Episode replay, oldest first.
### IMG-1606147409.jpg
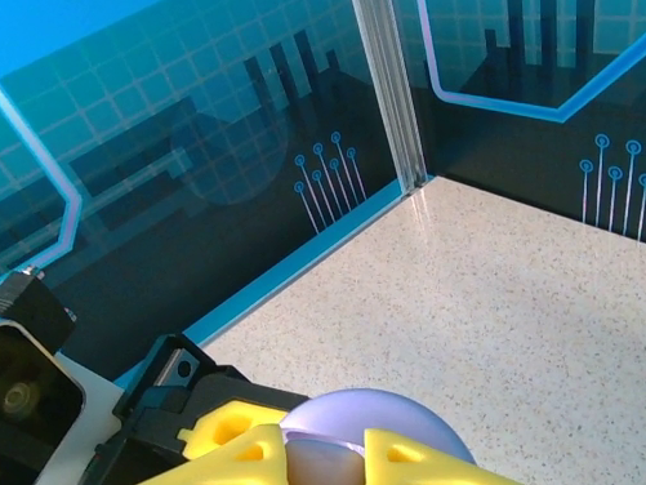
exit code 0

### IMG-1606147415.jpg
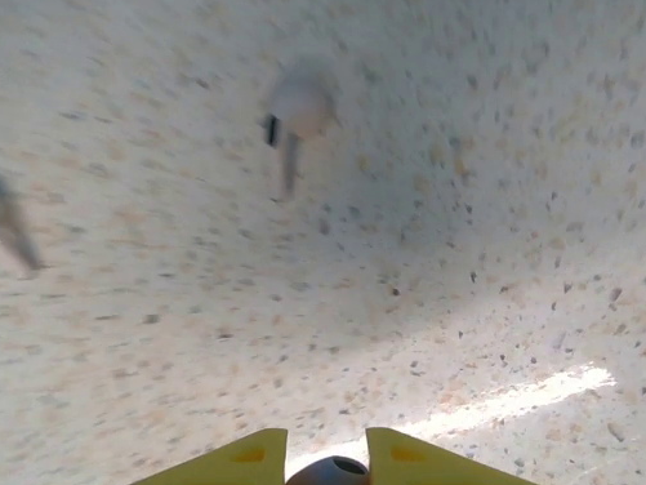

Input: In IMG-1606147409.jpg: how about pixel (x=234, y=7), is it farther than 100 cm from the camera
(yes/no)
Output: No.
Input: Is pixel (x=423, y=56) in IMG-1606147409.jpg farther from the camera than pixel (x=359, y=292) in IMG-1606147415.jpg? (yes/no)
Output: Yes.
